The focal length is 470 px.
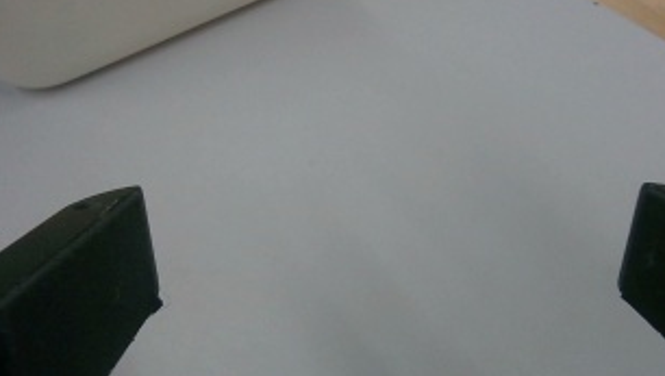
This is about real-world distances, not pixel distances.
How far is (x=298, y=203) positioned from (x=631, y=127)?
19.5 centimetres

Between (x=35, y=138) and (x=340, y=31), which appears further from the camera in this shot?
(x=340, y=31)

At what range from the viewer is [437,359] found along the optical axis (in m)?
0.18

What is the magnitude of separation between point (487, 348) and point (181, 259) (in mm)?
138

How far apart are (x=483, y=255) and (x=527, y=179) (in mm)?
55

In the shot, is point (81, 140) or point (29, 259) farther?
point (81, 140)

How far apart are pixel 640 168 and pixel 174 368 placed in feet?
0.81

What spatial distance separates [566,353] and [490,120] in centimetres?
13.4

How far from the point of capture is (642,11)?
0.36 meters

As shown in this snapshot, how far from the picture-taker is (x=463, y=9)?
335 mm

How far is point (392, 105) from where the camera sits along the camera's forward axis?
0.28m

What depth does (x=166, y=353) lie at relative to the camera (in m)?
0.19

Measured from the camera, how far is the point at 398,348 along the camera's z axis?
18.7 cm

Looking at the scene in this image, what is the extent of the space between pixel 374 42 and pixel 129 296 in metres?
0.26

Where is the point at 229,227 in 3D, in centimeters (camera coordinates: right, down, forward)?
(-4.8, 1.9, 22.4)

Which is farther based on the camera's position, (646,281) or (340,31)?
(340,31)

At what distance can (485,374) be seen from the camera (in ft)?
0.59

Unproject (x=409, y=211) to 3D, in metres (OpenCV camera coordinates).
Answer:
(0.038, 0.012, 0.229)

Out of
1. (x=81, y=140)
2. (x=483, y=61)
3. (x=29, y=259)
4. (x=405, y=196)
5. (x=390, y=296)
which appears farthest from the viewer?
(x=483, y=61)

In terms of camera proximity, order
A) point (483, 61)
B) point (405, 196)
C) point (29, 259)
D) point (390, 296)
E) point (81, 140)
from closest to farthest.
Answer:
1. point (29, 259)
2. point (390, 296)
3. point (405, 196)
4. point (81, 140)
5. point (483, 61)

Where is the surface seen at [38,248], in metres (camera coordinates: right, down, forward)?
(-0.042, 0.009, 0.069)

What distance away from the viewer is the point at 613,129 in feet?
0.86

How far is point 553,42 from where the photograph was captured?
31.2 cm
